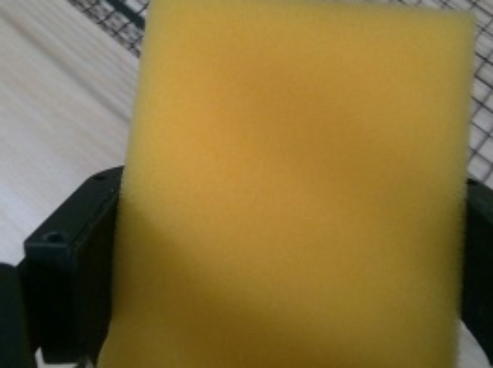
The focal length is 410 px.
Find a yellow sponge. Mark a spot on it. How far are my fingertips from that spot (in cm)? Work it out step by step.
Where the fingertips would meet: at (269, 183), depth ≈ 11.2 cm
Yellow sponge: at (289, 238), depth ≈ 7.0 cm
Ahead = object depth - fingertip depth = 7.0 - 11.2 = -4.2 cm
Right of the fingertips ≈ 0.0 cm
Down from the fingertips ≈ 0.7 cm
Distance = √(ahead² + right² + down²) = √((-4.2)² + 0.0² + 0.7²) = 4.3 cm
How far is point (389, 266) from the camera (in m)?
0.07
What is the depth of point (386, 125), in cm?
7.0
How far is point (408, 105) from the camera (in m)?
0.07
